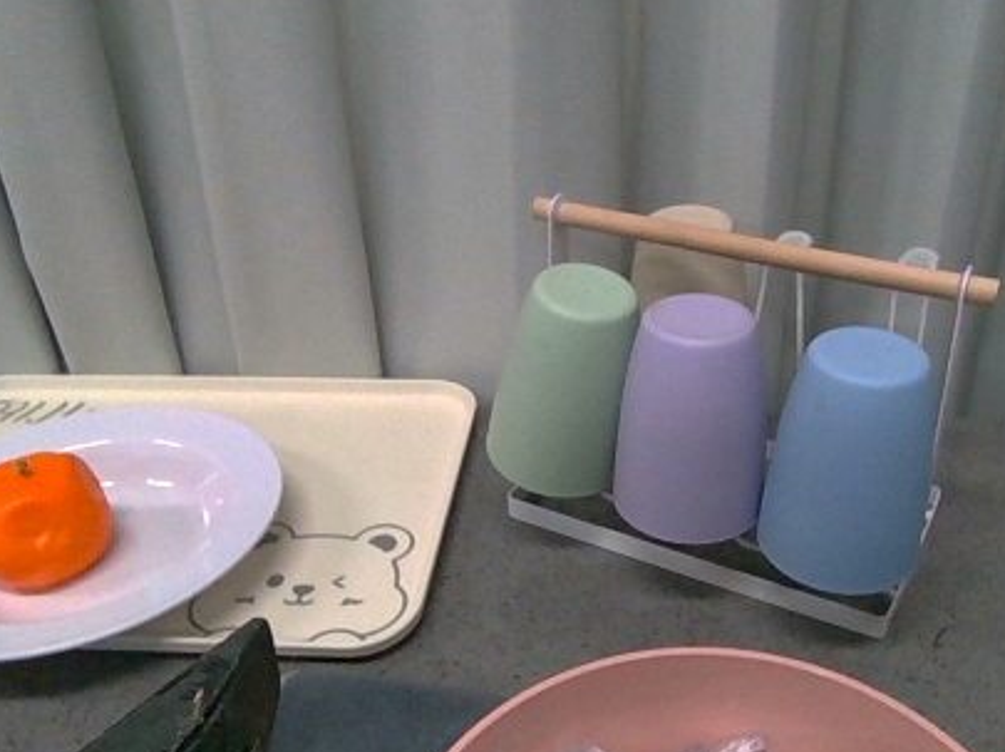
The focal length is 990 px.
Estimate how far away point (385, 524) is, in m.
0.587
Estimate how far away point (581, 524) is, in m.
0.570
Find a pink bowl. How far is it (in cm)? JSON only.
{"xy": [638, 703], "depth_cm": 36.0}
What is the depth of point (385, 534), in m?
0.580
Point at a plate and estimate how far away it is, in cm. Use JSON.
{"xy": [192, 485], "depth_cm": 61.1}
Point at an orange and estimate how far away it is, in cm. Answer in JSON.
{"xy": [31, 517], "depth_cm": 51.1}
